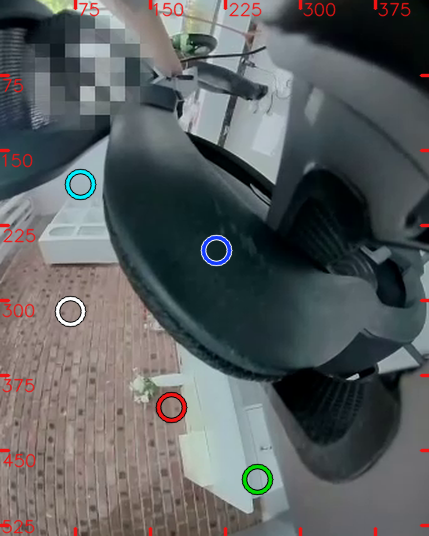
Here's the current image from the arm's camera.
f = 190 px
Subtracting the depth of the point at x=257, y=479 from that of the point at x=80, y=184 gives 1.781 metres.
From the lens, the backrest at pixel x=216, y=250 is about 0.056 metres away.
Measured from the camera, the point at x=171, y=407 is 0.925 metres away.
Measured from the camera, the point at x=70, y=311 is 1.169 metres away.
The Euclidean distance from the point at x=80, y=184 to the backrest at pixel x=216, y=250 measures 3.012 metres.
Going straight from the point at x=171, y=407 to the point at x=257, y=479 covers 0.705 metres.
